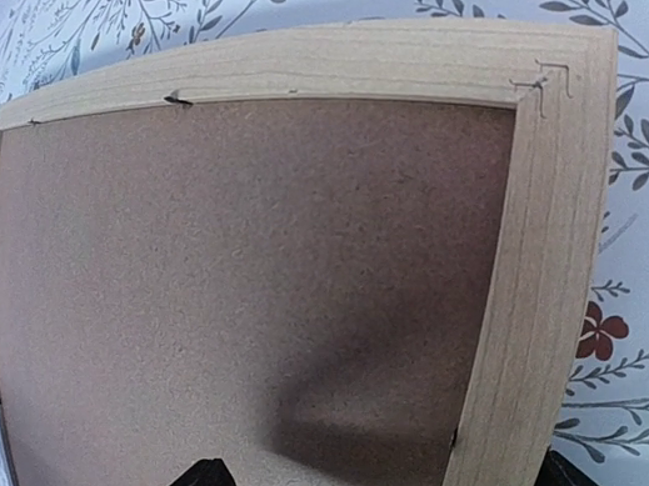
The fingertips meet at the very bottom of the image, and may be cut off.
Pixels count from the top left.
Q1. Determine whether the brown rectangular backing board located at (245, 282) is positioned to the right of the gripper in the frame. Write 1 for yes and 0 for no.
A1. 0

Q2. How far ahead, along the approach direction, is the brown rectangular backing board located at (245, 282) from the gripper fingers?
A2. 3.7 cm

Q3. What is the vertical displacement of the brown rectangular backing board located at (245, 282) from the gripper axis in the end effector's frame?
A3. Up by 3.5 cm

